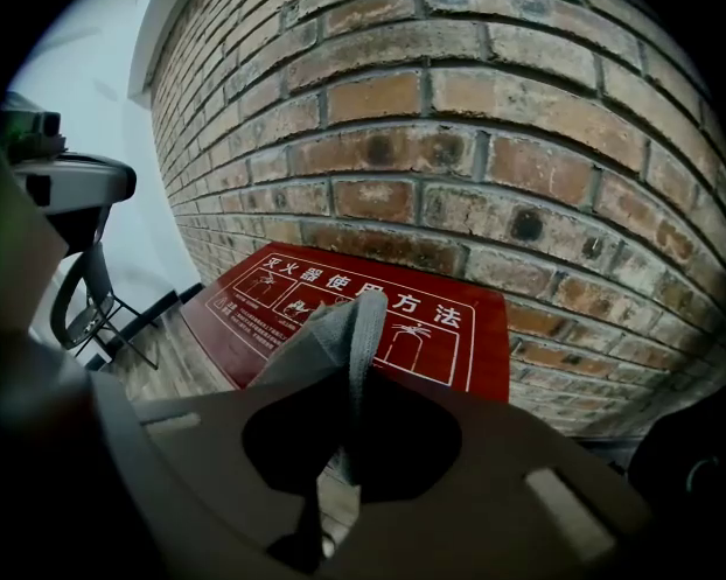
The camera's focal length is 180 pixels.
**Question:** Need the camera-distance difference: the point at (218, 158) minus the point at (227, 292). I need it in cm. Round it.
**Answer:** ~8 centimetres

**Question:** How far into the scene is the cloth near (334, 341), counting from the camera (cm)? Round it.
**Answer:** ~11 centimetres

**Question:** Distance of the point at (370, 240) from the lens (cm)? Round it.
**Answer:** ~23 centimetres

